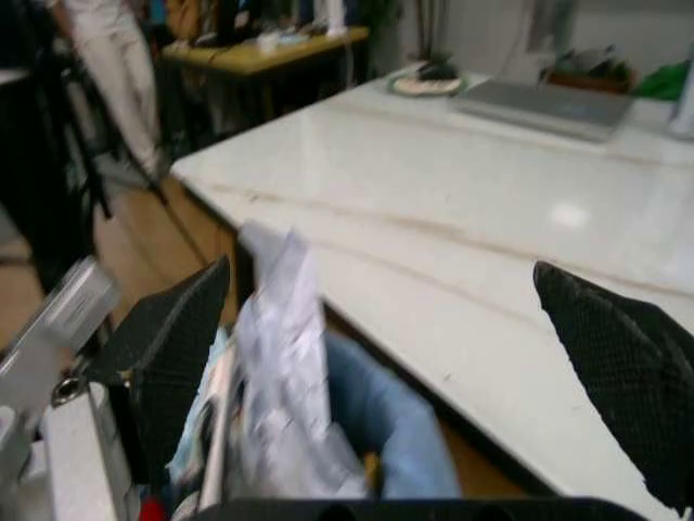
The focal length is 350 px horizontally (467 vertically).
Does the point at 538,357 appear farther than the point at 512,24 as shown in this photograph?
No

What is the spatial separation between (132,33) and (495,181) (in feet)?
8.938

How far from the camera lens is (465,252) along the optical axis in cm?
43.2

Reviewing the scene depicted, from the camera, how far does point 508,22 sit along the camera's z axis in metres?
2.374

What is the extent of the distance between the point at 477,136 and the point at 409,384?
49.3 centimetres

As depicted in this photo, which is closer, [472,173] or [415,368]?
[415,368]

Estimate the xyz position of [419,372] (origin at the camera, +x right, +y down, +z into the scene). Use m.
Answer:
(0.068, 0.076, 0.317)

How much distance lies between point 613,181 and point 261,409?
57.3 centimetres

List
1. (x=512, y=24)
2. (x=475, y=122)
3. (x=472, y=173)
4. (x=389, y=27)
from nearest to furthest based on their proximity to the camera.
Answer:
1. (x=472, y=173)
2. (x=475, y=122)
3. (x=512, y=24)
4. (x=389, y=27)

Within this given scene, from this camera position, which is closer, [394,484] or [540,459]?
[394,484]

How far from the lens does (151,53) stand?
8.353ft

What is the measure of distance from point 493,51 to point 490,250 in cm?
251.3

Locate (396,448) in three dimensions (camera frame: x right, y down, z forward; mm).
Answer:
(29, 77, 191)

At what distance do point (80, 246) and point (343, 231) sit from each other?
1.033m

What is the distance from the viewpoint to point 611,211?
46.3 centimetres

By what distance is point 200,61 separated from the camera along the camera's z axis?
183.4 centimetres

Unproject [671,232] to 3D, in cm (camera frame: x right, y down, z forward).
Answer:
(39.7, -2.5, 42.0)

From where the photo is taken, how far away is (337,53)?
1.965 meters

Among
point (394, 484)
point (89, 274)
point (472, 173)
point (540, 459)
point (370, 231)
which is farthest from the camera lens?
point (472, 173)

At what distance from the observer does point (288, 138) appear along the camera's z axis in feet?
2.489

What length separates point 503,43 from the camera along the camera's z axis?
243.7 centimetres

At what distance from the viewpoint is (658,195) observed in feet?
1.570

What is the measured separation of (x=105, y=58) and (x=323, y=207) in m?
2.535
